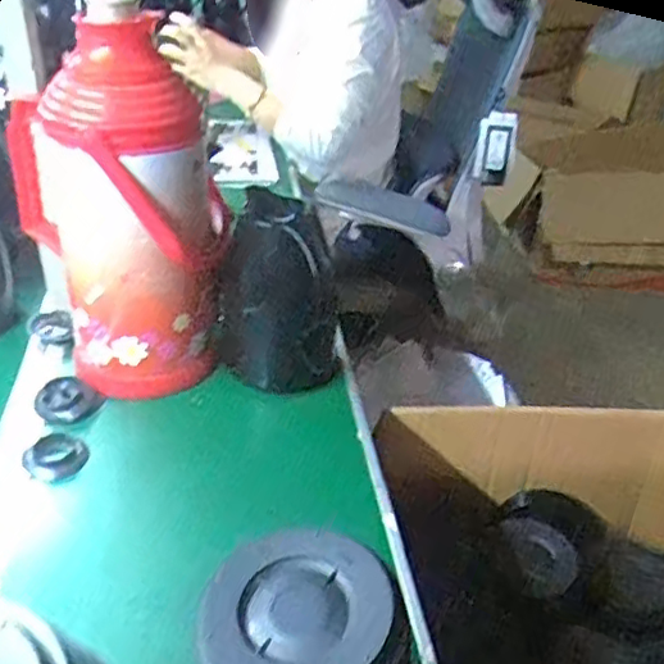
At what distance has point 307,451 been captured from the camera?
775mm

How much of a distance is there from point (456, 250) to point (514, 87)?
14.16 inches

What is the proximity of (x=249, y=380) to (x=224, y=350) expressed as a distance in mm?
47

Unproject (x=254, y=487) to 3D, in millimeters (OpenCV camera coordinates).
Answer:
(-79, 158, 742)

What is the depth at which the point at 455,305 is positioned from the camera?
1545mm

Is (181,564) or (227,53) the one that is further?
(227,53)

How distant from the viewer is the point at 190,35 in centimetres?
125.5

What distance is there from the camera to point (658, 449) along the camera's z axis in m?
0.917

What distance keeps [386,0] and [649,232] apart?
4.952ft

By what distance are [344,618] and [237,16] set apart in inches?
77.94

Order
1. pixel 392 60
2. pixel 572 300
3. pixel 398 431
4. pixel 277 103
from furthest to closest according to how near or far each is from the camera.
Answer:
pixel 572 300, pixel 277 103, pixel 392 60, pixel 398 431

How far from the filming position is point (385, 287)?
1.560 meters

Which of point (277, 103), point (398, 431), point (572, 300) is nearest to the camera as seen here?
point (398, 431)

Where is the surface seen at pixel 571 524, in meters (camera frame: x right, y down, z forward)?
(0.309, 0.250, 0.950)

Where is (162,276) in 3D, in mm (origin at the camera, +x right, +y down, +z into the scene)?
(-167, -55, 716)

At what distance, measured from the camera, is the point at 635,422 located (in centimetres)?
89.7

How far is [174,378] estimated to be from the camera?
2.613 feet

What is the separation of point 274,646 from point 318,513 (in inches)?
13.37

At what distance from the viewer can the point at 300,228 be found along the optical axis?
0.711 m

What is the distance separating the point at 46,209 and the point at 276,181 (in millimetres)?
570

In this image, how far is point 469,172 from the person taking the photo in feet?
4.512

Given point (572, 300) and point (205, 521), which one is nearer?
point (205, 521)

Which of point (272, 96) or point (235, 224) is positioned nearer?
point (235, 224)
